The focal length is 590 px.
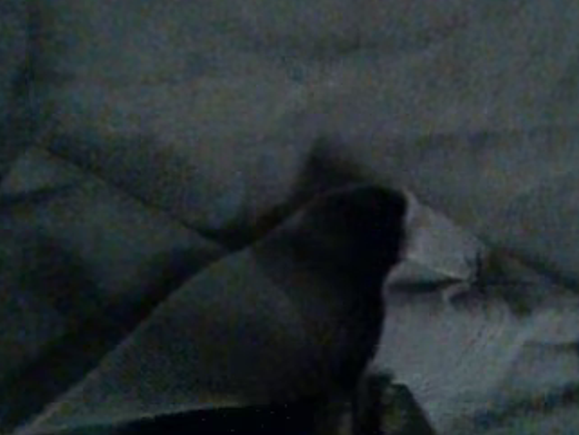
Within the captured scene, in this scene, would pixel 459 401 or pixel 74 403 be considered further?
pixel 459 401

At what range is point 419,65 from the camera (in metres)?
0.118

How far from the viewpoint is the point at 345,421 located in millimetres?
81

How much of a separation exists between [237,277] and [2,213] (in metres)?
0.041

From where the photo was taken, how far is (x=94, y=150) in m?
0.114

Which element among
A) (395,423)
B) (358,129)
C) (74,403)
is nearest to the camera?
(395,423)

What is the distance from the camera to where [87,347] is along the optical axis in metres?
0.105

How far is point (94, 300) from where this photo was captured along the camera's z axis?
0.109 metres

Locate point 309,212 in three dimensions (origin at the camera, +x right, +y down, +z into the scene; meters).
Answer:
(0.004, -0.001, 0.116)

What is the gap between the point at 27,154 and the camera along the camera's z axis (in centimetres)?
10.9

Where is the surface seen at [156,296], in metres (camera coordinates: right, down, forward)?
(-0.024, 0.014, 0.111)

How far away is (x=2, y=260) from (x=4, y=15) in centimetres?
4.3

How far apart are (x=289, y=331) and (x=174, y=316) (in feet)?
0.068

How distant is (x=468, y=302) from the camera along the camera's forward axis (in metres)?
0.116

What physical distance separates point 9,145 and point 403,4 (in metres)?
0.079

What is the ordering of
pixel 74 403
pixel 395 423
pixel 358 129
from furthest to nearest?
pixel 358 129
pixel 74 403
pixel 395 423

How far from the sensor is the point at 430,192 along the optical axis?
12.0 cm

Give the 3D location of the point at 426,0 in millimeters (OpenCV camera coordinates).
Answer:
(28, -45, 118)

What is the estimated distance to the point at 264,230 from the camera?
0.118 m

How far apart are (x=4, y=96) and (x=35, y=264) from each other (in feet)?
0.101

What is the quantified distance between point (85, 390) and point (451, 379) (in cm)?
6.8

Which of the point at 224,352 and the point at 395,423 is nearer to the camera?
the point at 395,423

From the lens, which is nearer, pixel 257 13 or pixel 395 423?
pixel 395 423
